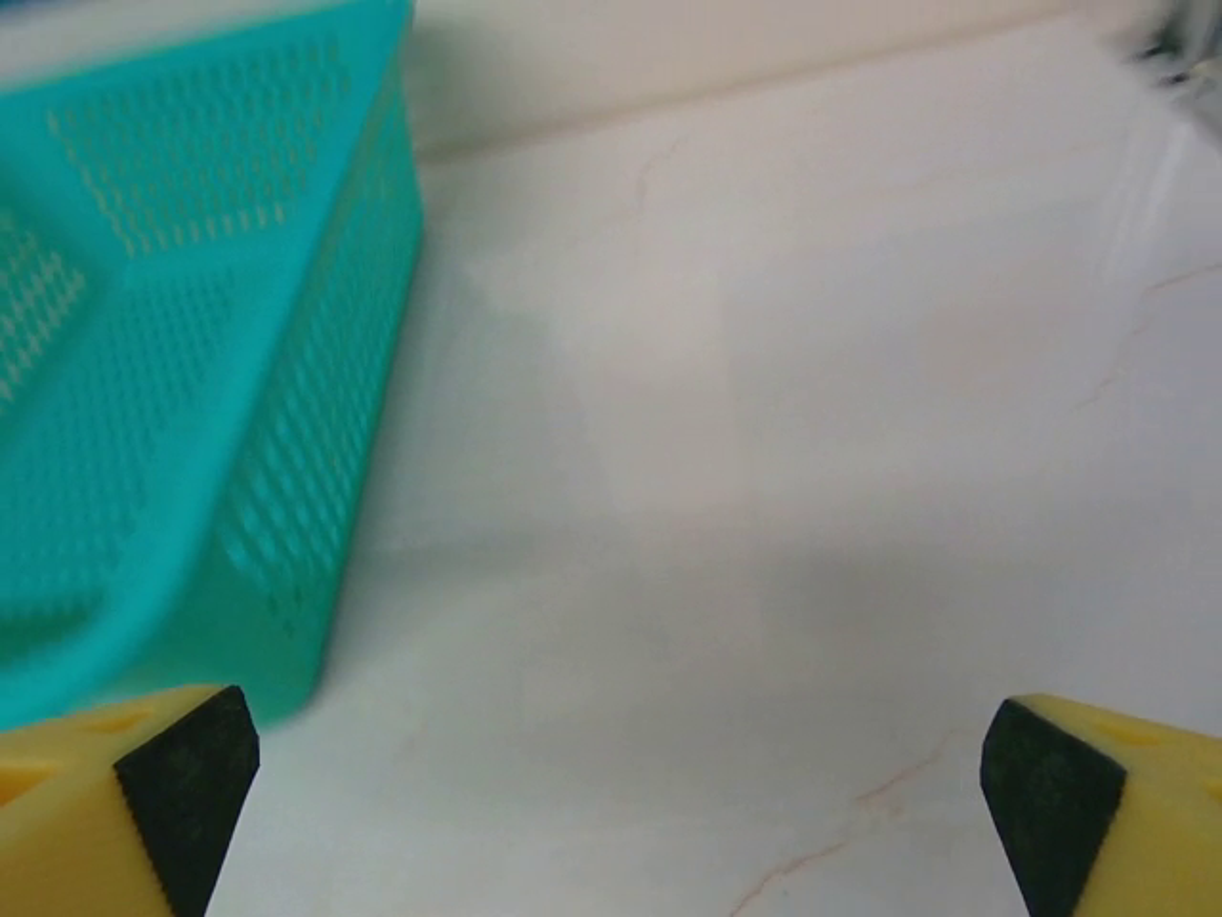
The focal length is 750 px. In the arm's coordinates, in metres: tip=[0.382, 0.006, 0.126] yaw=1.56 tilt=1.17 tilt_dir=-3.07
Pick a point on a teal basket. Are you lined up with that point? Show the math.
Teal basket: at (210, 199)
Going straight down, the gripper lands at: (711, 897)
Gap right in the picture: about -0.244 m
Gap up in the picture: about 0.336 m
Picture right, in the arm's axes = (cos(yaw), sin(yaw)) = (cos(1.56), sin(1.56)) = (0.011, 1.000)
Picture up, in the arm's axes = (-sin(yaw), cos(yaw)) = (-1.000, 0.011)
Move = gap right * picture right + gap up * picture up = -0.244 * (0.011, 1.000) + 0.336 * (-1.000, 0.011) = (-0.339, -0.240) m
New position = tip + move = (0.382, 0.006) + (-0.339, -0.240) = (0.043, -0.234) m
Length of the move = sqrt((-0.339)^2 + (-0.240)^2) = 0.415 m
Lined up (within 0.02 m)? 0.415 >= 0.02, so no
